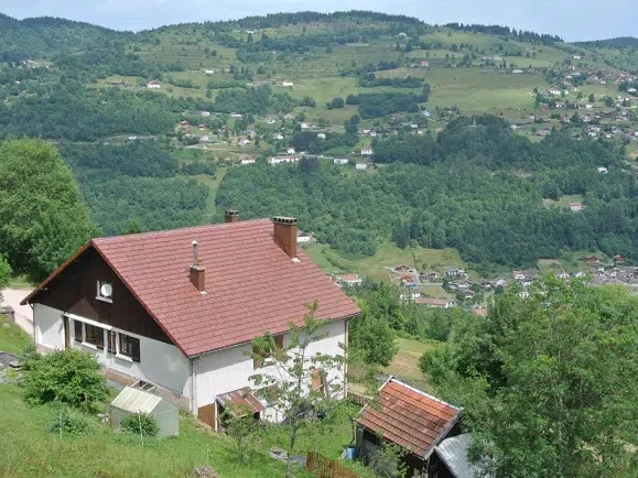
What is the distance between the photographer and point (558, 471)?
1413cm

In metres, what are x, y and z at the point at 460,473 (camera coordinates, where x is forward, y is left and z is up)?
(18.18, -3.43, -5.69)

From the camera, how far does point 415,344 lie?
49.0 metres

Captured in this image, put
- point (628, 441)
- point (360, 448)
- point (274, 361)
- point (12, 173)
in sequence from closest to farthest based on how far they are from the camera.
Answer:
1. point (628, 441)
2. point (274, 361)
3. point (360, 448)
4. point (12, 173)

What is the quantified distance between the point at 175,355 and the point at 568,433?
1096 centimetres

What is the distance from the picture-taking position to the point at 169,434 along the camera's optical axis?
1802 cm

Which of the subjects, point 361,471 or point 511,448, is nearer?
point 511,448

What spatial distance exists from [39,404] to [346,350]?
7.53m

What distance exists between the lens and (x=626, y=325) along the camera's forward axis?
15.4 m

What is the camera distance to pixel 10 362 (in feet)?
71.3

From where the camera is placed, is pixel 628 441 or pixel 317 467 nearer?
pixel 628 441

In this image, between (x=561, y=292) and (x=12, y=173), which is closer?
(x=561, y=292)

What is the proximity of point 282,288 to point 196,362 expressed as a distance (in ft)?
13.9

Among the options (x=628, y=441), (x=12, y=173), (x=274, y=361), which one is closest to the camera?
(x=628, y=441)

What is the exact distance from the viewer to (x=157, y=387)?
2135cm

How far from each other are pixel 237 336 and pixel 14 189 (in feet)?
76.8

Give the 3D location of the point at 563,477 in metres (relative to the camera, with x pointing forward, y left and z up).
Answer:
(14.31, -4.69, -4.58)

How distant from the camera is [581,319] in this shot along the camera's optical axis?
14.2 meters

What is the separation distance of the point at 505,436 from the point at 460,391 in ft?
16.2

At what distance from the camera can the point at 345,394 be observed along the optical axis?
80.6 ft

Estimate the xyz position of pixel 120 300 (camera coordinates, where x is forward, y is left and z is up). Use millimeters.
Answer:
(22054, 5804, -1791)

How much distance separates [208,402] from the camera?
2087 cm

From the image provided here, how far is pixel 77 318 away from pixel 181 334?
510 centimetres
